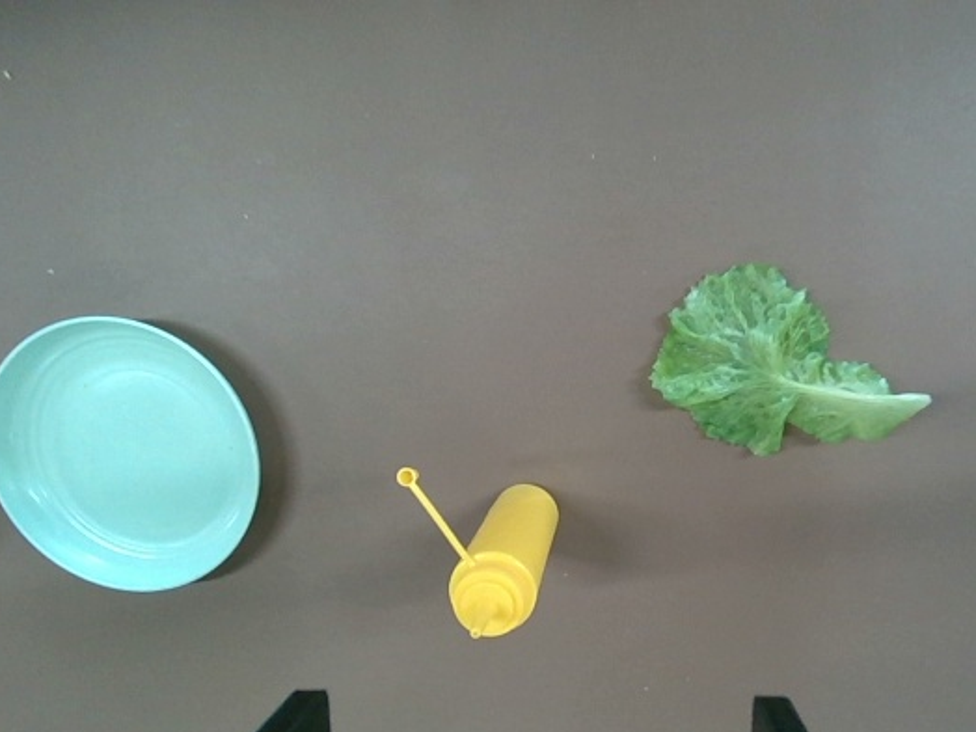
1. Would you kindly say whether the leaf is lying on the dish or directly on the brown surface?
Directly on the brown surface
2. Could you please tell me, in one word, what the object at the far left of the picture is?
Plate
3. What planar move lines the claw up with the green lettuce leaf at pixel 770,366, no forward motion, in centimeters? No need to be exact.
The sideways and vertical offset from the gripper's axis to the green lettuce leaf at pixel 770,366 is 13 centimeters right and 8 centimeters up.
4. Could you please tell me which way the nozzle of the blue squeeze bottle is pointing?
The squeeze bottle is yellow; its nozzle points toward the bottom.
